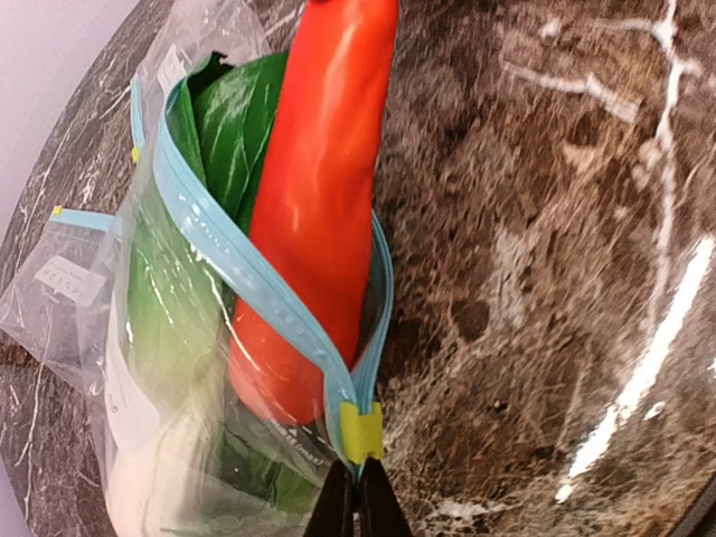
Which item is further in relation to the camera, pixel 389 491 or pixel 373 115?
pixel 373 115

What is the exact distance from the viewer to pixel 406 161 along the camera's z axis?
17.1 centimetres

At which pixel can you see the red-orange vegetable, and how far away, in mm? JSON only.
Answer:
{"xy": [319, 213], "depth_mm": 99}

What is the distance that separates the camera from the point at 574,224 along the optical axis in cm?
13.5

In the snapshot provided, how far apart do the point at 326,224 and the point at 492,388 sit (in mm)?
91

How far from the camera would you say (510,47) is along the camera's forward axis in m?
0.161

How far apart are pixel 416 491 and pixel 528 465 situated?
46 mm

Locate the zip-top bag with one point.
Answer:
(145, 369)

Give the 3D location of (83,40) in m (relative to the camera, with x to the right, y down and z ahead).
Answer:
(-0.380, -0.329, 0.390)

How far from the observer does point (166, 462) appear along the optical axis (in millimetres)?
127

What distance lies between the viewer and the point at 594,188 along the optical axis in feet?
0.439

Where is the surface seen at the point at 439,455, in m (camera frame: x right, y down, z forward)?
(0.036, 0.074, 0.138)

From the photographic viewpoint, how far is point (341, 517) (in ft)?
0.214

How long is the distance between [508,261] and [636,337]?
61mm

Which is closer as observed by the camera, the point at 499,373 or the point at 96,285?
the point at 499,373

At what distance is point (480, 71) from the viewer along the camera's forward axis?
0.543 feet

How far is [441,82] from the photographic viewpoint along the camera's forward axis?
0.173 meters

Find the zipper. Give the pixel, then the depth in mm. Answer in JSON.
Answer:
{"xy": [241, 269], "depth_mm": 98}

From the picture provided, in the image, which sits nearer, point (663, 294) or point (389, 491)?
point (389, 491)

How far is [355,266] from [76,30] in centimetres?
57.8
